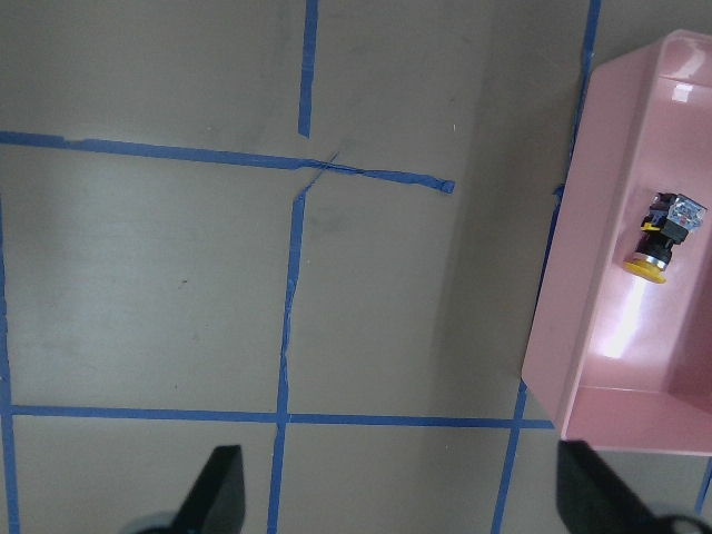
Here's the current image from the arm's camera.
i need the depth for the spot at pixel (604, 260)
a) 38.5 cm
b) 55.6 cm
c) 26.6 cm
a
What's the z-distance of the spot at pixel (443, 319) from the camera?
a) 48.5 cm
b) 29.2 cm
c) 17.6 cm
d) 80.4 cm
a
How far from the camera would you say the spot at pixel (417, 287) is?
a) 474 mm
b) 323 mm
a
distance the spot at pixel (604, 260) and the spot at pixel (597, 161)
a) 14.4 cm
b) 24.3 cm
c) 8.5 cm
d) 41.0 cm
c
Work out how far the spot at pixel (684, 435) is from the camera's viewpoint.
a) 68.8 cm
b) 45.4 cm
b
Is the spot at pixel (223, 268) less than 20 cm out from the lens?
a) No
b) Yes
a
